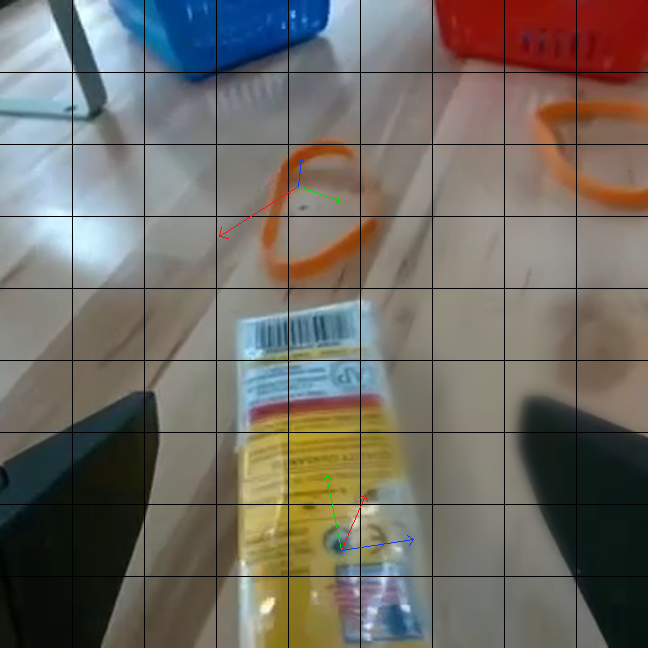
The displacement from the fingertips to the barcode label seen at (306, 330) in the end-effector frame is 0.5 cm to the left, 0.4 cm up and 4.4 cm forward.
